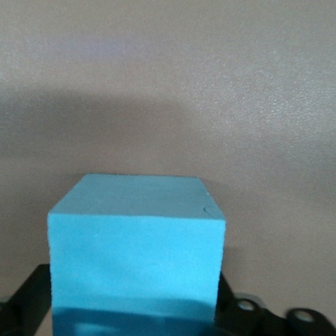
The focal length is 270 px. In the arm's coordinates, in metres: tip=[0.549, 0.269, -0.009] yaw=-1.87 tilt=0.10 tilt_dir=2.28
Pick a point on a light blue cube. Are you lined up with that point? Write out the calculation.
Light blue cube: pixel (136, 246)
Where the gripper would land: (128, 267)
Offset right in the image: about 0.010 m
Offset up in the image: about 0.046 m
Image right, in the arm's axes = (cos(yaw), sin(yaw)) = (cos(-1.87), sin(-1.87)) = (-0.295, -0.956)
Image up, in the arm's axes = (-sin(yaw), cos(yaw)) = (0.956, -0.295)
Move = offset right * image right + offset up * image up = 0.010 * (-0.295, -0.956) + 0.046 * (0.956, -0.295) = (0.041, -0.023) m
New position = tip + move = (0.549, 0.269) + (0.041, -0.023) = (0.590, 0.246) m
Distance to move = sqrt(0.041^2 + (-0.023)^2) = 0.047 m
Lined up (within 0.02 m)? 0.047 >= 0.02, so no
